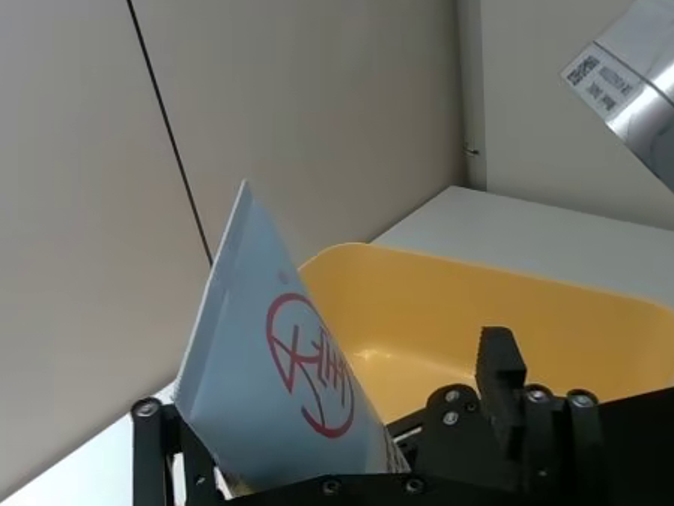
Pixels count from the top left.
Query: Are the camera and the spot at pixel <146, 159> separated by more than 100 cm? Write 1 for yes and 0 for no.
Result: 0
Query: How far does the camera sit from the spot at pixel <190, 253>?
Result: 60 cm
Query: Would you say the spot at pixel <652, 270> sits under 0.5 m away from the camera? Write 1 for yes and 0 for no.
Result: 0
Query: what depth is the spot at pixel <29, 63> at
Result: 43 cm
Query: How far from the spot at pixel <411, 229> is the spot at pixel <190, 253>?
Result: 35 cm
